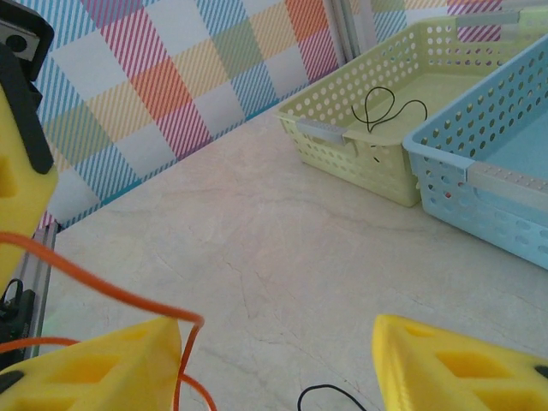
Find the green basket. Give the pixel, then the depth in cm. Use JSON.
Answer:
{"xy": [342, 141], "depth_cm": 32.8}

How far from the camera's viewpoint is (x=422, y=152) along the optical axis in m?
0.25

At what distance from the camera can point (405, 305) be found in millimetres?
258

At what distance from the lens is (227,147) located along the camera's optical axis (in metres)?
0.61

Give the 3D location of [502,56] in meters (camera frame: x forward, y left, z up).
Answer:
(0.434, -0.302, 0.196)

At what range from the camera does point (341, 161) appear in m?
0.38

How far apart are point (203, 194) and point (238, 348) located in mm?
277

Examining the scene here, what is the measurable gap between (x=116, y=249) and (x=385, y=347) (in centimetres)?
47.0

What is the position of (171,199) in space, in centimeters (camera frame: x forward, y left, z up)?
(53.9, 15.7, 1.2)

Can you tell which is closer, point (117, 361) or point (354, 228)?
point (117, 361)

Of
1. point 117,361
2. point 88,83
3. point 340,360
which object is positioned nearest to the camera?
point 117,361

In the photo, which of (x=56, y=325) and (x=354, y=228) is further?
(x=56, y=325)

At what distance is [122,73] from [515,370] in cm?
67.8

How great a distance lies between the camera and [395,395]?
78mm

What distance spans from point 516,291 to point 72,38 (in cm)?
67.8

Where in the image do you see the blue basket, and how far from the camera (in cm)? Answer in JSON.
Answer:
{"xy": [505, 180], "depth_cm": 20.3}

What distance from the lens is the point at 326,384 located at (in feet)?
0.77

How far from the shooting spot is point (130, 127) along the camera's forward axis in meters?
0.64

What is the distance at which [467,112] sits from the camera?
0.30 meters

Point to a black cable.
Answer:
(324, 386)

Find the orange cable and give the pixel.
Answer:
[190, 344]
